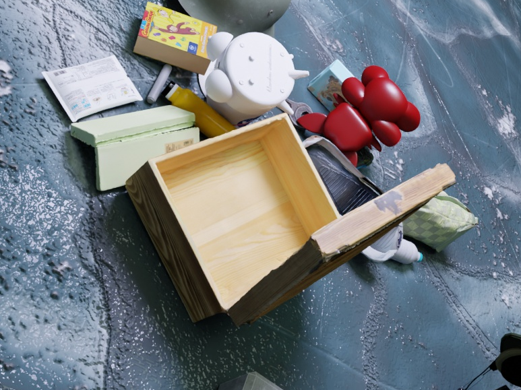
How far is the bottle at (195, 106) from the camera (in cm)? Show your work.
Endpoints: (166, 86), (224, 133)
Actual size ≈ 12.5 cm
Size in the image = √((224 - 166)² + (133 - 86)²) = 75 px
Focal length ≈ 620 px
Distance = focal length · actual size / size in the image = 620 · 12.5 / 75 = 103.3 cm
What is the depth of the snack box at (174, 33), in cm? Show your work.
Endpoints: (136, 37), (209, 61)
Actual size ≈ 13.3 cm
Size in the image = √((209 - 136)² + (61 - 37)²) = 77 px
Distance = focal length · actual size / size in the image = 620 · 13.3 / 77 = 107.1 cm
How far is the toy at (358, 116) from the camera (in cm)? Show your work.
Endpoints: (308, 131), (383, 68)
Actual size ≈ 19.0 cm
Size in the image = √((383 - 308)² + (131 - 68)²) = 98 px
Distance = focal length · actual size / size in the image = 620 · 19.0 / 98 = 120.2 cm
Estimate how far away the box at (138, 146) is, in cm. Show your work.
Endpoints: (73, 137), (194, 114)
Actual size ≈ 18.7 cm
Size in the image = √((194 - 73)² + (137 - 114)²) = 123 px
Distance = focal length · actual size / size in the image = 620 · 18.7 / 123 = 94.3 cm
